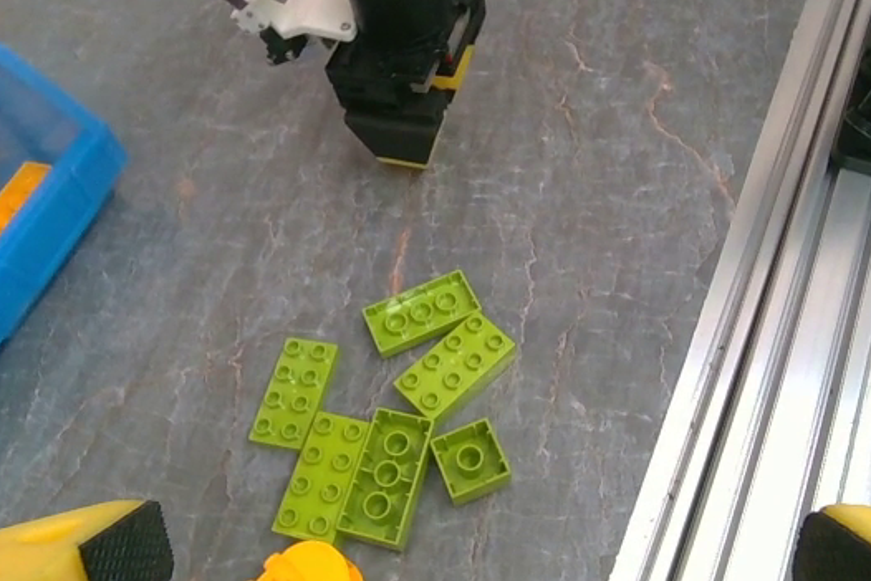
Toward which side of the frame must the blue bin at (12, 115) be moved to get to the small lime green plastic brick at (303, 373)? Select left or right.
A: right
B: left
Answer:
A
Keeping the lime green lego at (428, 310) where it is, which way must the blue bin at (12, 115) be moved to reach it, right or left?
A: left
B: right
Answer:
B
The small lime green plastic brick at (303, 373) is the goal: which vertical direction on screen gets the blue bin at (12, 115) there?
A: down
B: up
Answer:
A
